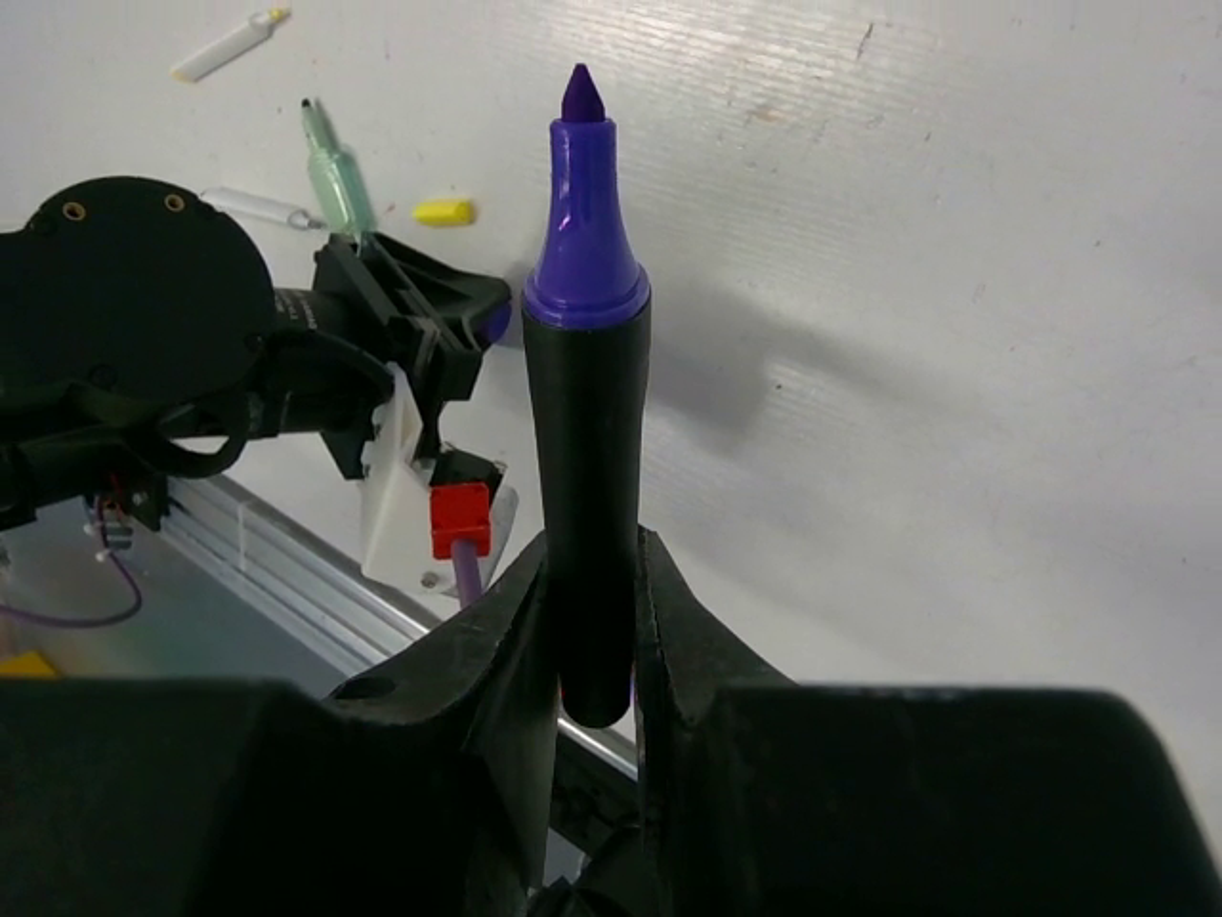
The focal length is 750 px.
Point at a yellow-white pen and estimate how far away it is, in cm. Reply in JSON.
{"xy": [228, 41], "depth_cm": 44.3}
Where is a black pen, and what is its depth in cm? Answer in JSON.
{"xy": [587, 480], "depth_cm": 10.3}
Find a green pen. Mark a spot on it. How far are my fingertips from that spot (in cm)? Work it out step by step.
Where the fingertips would meet: at (598, 548), depth ≈ 14.9 cm
Green pen: at (333, 182), depth ≈ 41.8 cm
Ahead = object depth - fingertip depth = 41.8 - 14.9 = 26.9 cm
Right of the fingertips ≈ -15.9 cm
Down from the fingertips ≈ -17.1 cm
Total distance = sqrt(ahead^2 + right^2 + down^2) = sqrt(26.9^2 + (-15.9)^2 + (-17.1)^2) = 35.6 cm
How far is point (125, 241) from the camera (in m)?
0.178
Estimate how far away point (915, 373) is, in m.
0.296
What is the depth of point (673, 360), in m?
0.351
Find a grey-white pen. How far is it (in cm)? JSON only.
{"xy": [256, 205], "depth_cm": 46.9}
